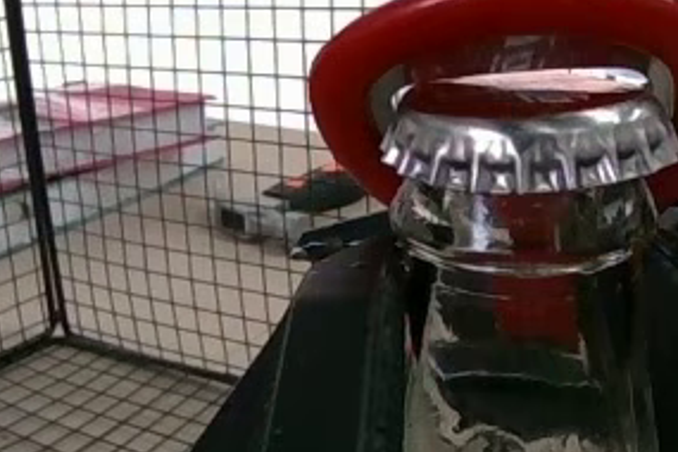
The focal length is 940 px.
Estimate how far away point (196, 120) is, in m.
0.658
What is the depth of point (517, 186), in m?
0.080
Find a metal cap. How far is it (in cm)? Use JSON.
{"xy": [543, 132], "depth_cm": 8.0}
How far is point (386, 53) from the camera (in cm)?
8.8
